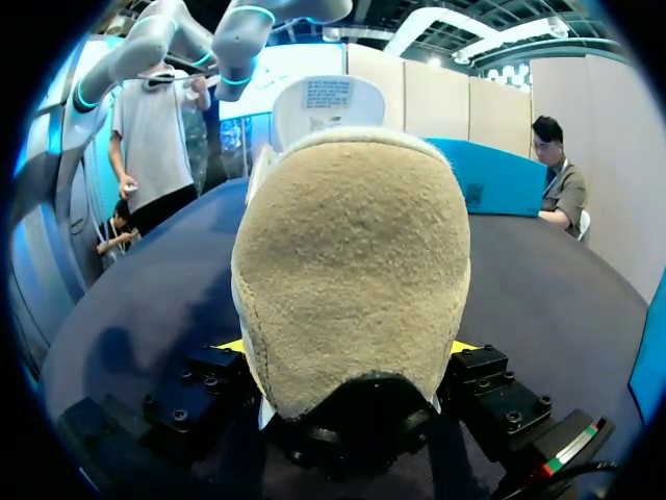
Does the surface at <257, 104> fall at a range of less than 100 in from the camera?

yes

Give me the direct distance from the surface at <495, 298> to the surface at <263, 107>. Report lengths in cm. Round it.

192 cm

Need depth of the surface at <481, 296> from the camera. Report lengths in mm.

173 mm

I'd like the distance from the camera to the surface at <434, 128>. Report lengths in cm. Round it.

189 cm

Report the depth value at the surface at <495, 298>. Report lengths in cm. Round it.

17 cm

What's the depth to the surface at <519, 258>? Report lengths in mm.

230 mm

